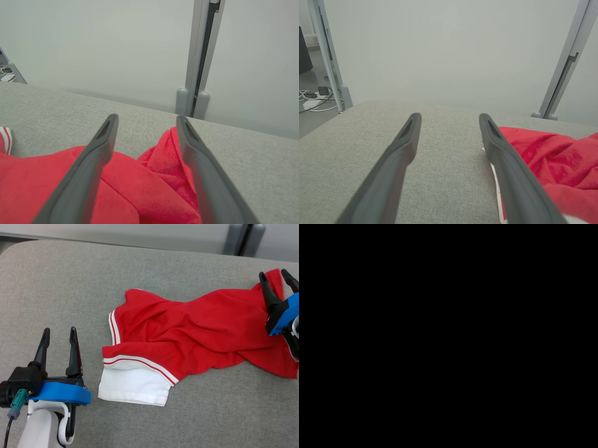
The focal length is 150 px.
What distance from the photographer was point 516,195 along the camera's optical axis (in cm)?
5.6

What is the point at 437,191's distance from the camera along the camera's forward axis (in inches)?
7.77

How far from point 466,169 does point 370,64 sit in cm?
72.4

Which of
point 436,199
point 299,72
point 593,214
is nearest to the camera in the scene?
point 593,214

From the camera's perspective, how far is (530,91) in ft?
2.053

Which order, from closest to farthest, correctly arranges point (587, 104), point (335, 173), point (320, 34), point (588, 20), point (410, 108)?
point (335, 173)
point (410, 108)
point (588, 20)
point (587, 104)
point (320, 34)

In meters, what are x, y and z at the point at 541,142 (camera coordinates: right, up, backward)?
(0.139, -0.046, -0.224)

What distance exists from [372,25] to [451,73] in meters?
0.388

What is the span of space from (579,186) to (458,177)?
14.6 centimetres

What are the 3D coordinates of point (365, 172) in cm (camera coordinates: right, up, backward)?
(-11.8, -8.6, -22.2)

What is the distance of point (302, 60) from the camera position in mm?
1504

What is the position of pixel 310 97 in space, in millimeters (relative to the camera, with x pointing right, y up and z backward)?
(-1057, 111, -1182)

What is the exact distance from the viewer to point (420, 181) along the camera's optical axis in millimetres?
211

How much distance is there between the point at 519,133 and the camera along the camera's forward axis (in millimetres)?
244

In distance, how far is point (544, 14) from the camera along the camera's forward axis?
0.487 metres

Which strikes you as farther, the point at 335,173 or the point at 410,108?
the point at 410,108

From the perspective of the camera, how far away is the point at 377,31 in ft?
2.133

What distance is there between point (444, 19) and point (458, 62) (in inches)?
6.62

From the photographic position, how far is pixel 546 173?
189 mm

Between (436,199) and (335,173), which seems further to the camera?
(335,173)

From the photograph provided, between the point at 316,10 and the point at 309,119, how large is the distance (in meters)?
0.659

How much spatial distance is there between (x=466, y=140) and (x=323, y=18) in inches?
33.81
